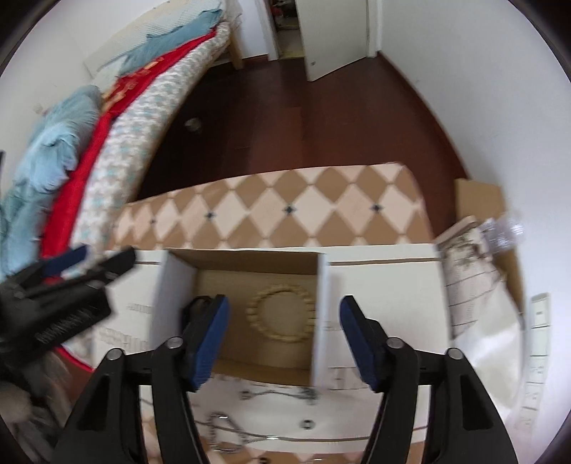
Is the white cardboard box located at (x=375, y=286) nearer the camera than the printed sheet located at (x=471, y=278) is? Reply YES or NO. YES
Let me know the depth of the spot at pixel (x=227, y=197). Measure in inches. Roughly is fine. 13 in
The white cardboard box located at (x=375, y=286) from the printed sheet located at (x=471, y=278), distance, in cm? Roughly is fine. 42 cm
